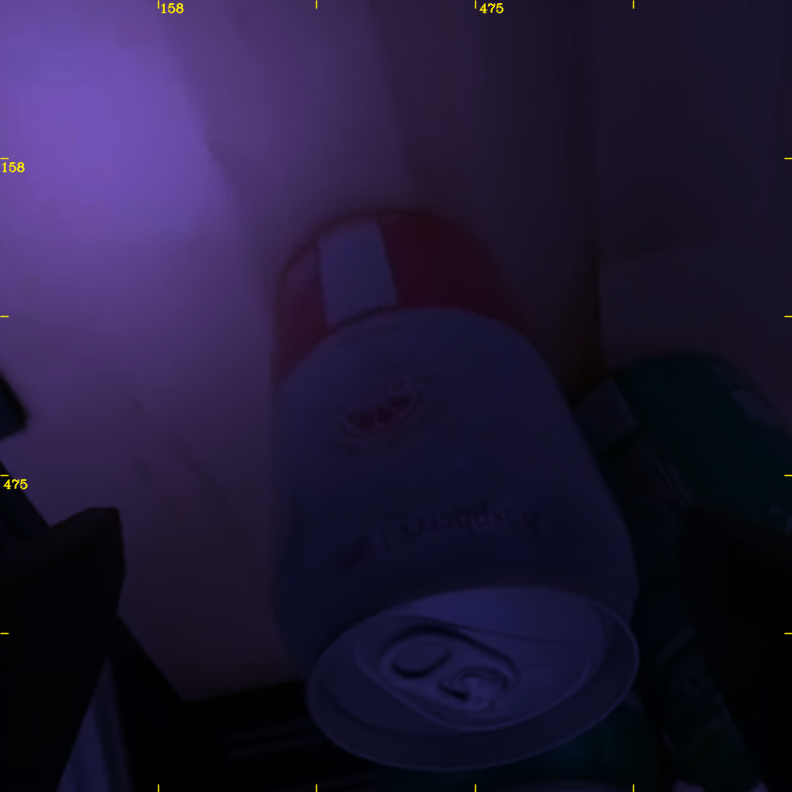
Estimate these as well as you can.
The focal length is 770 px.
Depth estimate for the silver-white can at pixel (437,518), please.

About 117 millimeters.

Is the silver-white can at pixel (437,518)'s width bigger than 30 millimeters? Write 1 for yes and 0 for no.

1

